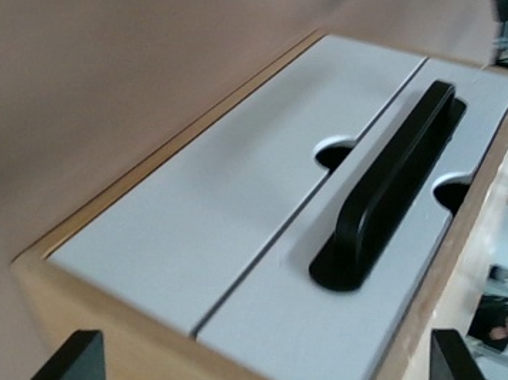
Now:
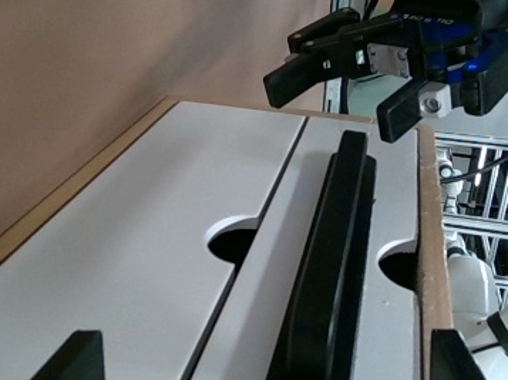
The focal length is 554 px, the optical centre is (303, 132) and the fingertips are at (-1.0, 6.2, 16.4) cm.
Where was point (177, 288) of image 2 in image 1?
[285, 181]
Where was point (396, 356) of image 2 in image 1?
[416, 251]
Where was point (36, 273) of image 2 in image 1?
[199, 160]
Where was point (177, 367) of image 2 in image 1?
[272, 229]
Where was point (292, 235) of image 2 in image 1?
[376, 156]
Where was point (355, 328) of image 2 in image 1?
[395, 228]
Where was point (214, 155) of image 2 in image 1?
[339, 85]
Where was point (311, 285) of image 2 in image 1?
[359, 192]
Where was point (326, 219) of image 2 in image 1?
[392, 146]
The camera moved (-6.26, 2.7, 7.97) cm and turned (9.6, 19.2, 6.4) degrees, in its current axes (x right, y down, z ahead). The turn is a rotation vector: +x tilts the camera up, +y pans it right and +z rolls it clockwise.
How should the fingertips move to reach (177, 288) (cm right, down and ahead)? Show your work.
In image 1: (285, 181)
Lens distortion: small
Without the rotation = (285, 181) rotated by (-9.6, -19.2, -6.4) degrees = (98, 298)
Parallax in x = 98 − 177 = -79 px
Pixels from centre = 98 − 303 = -205 px
Depth = (focal length × move right − pixels from centre × move ahead) / parallax = (554 × (-6.26) − (-205) × 7.97) / (-79) = (-3468.04 − (-1633.85)) / (-79) = -1834.19 / (-79) = 23.2 cm
Right of the camera = (x − centre x) × depth / focal length = (177 − 303) × 23.2 / 554 = -5.3 cm
Down from the camera = (y − centre y) × depth / focal length = (288 − 132) × 23.2 / 554 = 6.5 cm
Offset = (right, down, depth) − fingertips = (-5.3, 6.5, 23.2) − (-1.0, 6.2, 16.4) = (-4.3, 0.3, 6.8) cm
Between the fingers? no
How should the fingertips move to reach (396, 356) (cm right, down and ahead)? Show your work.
In image 1: (416, 251)
Lens distortion: small
Without the rotation = (416, 251) rotated by (-9.6, -19.2, -6.4) degrees = (248, 347)
Parallax in x = 248 − 396 = -148 px
Pixels from centre = 248 − 303 = -55 px
Depth = (focal length × move right − pixels from centre × move ahead) / parallax = (554 × (-6.26) − (-55) × 7.97) / (-148) = (-3468.04 − (-438.35)) / (-148) = -3029.69 / (-148) = 20.5 cm
Right of the camera = (x − centre x) × depth / focal length = (396 − 303) × 20.5 / 554 = 3.4 cm
Down from the camera = (y − centre y) × depth / focal length = (356 − 132) × 20.5 / 554 = 8.3 cm
Offset = (right, down, depth) − fingertips = (3.4, 8.3, 20.5) − (-1.0, 6.2, 16.4) = (4.4, 2.1, 4.1) cm
Between the fingers? no
